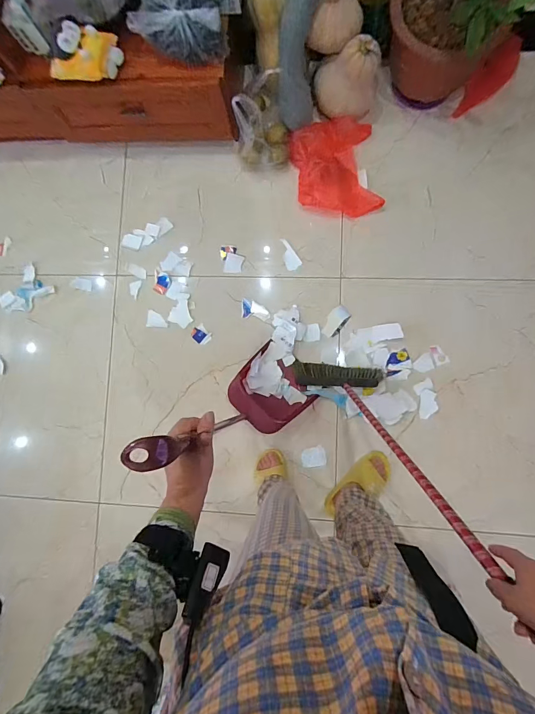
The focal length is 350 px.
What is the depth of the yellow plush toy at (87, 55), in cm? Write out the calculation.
Opposite edges: (50, 61), (124, 61)
Physical span ≈ 20.4 cm
Apparent span = 124 − 50 = 74 px
Depth = focal length × physical span ÷ apparent span = 350 × 20.4 ÷ 74 = 96.5 cm
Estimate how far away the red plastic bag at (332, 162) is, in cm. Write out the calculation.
Opposite edges: (342, 118), (342, 216)
Physical span ≈ 32.9 cm
Apparent span = 216 − 118 = 98 px
Depth = focal length × physical span ÷ apparent span = 350 × 32.9 ÷ 98 = 117.5 cm
